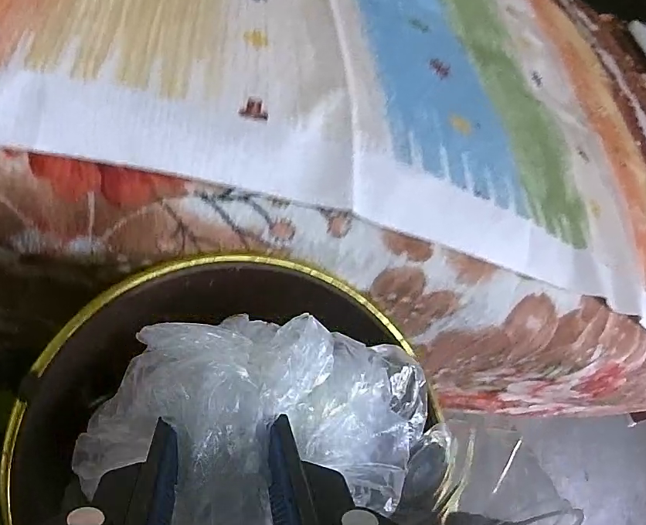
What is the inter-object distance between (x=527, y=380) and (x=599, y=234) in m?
0.165

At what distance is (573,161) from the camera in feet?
1.347

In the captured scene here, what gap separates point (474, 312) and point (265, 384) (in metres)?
0.230

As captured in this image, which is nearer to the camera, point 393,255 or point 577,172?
point 393,255

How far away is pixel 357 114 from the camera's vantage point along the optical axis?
25.8cm

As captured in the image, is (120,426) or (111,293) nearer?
(120,426)

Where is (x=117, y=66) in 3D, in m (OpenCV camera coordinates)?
(-0.093, -0.097, 0.199)

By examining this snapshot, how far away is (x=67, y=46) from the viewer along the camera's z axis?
0.190 m

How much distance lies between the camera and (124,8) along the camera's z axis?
21.7cm

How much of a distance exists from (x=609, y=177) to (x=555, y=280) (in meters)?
0.221

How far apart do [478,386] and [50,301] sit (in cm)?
42.1

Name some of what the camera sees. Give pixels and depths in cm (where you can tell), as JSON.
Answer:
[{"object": "crumpled clear plastic bag", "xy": [261, 395]}, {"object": "striped cloth", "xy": [137, 1], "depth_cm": 22.4}]

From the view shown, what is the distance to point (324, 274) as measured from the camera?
0.858 feet

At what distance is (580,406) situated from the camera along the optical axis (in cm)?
58.9

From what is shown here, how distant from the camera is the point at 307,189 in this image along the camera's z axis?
23.0cm

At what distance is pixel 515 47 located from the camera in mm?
473

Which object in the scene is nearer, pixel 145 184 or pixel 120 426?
pixel 120 426

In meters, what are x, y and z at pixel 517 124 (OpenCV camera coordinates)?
(0.170, -0.119, 0.374)
